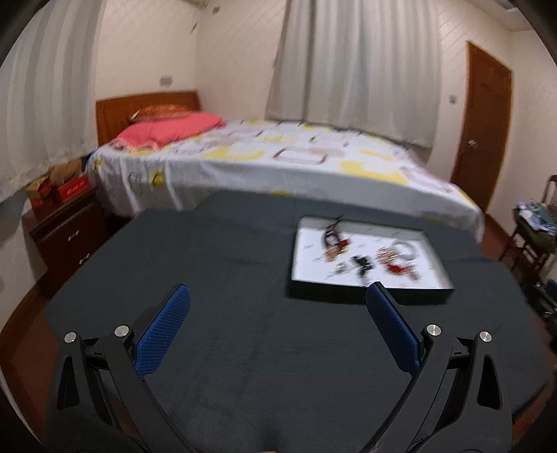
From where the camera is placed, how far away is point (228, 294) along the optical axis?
33.4 cm

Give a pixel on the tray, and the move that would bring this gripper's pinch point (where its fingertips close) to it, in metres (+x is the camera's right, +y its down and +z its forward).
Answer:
[411,294], offset (0.233, 0.088, 0.180)

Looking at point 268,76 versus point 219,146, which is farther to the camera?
point 268,76

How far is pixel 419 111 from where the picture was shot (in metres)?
1.478

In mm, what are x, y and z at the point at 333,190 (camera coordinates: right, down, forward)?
(180, -114, 689)

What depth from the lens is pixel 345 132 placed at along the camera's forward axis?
5.856 feet

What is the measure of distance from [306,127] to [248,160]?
1177 mm

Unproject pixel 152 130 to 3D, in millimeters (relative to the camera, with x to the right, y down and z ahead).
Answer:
(-755, -563, 1036)

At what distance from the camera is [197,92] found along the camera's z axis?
191.7cm

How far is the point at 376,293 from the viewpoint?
97 millimetres

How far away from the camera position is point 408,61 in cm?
125.6

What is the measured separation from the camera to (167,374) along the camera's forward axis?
203mm

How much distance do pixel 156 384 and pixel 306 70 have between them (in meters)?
2.185

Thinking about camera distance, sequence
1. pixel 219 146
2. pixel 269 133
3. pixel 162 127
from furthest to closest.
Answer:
pixel 269 133 → pixel 162 127 → pixel 219 146

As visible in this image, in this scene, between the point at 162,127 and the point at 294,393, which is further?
the point at 162,127

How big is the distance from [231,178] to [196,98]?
1.823 metres

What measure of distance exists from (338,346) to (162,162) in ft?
2.982

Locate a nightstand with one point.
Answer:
(66, 230)

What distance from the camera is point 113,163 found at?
84.3 cm
